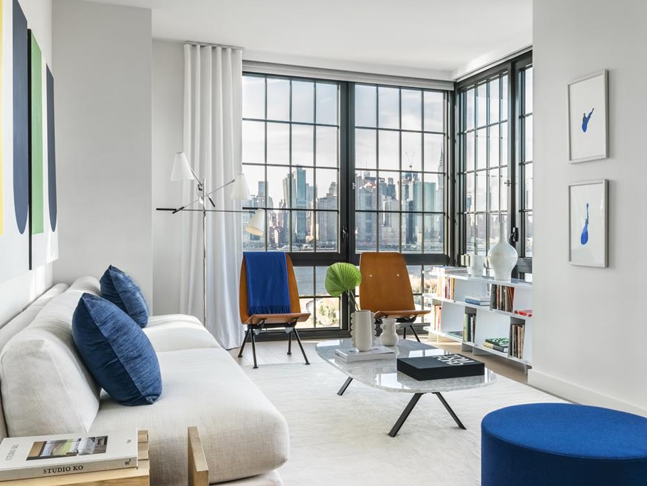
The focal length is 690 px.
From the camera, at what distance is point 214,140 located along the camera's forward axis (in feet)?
21.0

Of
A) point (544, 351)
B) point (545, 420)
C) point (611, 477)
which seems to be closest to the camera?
point (611, 477)

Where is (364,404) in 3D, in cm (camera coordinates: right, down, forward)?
(26, 100, 432)

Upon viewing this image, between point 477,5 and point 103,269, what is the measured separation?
11.0ft

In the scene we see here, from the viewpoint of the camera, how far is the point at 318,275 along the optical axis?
699 cm

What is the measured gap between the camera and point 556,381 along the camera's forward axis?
451 centimetres

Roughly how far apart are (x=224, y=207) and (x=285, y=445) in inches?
162

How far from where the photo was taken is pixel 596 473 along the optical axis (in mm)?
2095

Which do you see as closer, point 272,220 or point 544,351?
point 544,351

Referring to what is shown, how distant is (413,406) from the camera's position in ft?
11.9

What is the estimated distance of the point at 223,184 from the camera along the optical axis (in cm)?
642

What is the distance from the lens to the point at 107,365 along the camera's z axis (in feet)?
8.39

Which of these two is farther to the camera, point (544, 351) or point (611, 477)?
point (544, 351)

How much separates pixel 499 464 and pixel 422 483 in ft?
2.34

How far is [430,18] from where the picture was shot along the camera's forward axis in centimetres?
540

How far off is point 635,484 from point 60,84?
451 cm

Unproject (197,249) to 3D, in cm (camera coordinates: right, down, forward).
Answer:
(-111, 5, 633)

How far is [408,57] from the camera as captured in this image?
6670mm

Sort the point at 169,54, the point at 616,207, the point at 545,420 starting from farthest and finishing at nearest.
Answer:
the point at 169,54 → the point at 616,207 → the point at 545,420

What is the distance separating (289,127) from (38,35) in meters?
3.00

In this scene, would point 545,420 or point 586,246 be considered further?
point 586,246

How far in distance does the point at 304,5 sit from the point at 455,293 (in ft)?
9.53

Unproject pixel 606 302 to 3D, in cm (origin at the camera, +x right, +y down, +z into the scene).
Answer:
(170, 36, 403)
